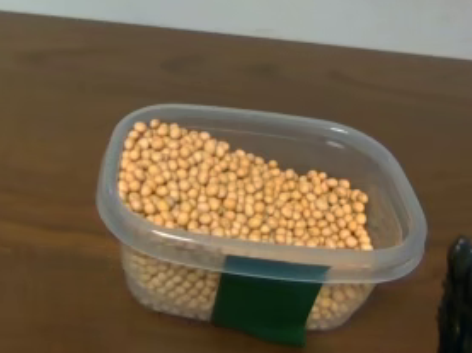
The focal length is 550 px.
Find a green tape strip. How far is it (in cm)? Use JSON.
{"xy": [264, 304], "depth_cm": 26.8}
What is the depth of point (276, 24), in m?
0.621
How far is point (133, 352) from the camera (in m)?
0.272
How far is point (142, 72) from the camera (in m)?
0.522
